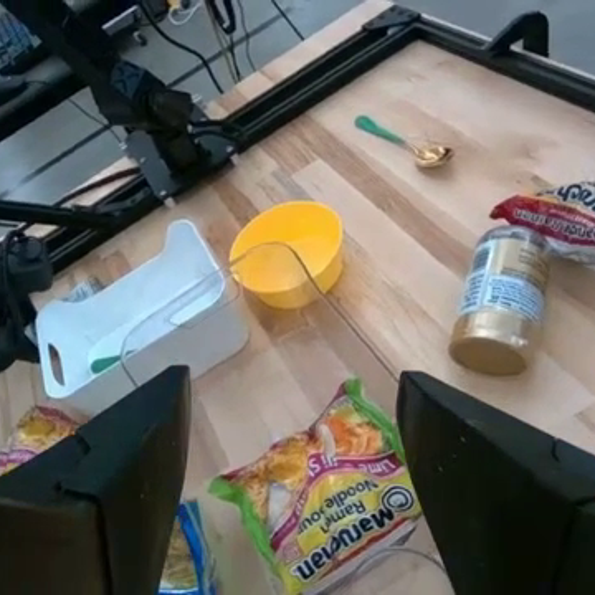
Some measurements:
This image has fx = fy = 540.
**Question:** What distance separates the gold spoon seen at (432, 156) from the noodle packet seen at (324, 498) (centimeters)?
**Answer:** 39 cm

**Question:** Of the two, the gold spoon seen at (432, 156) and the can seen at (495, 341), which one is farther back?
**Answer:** the gold spoon

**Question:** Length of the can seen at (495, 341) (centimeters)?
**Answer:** 12 cm

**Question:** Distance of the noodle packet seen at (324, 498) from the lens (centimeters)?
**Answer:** 36 cm

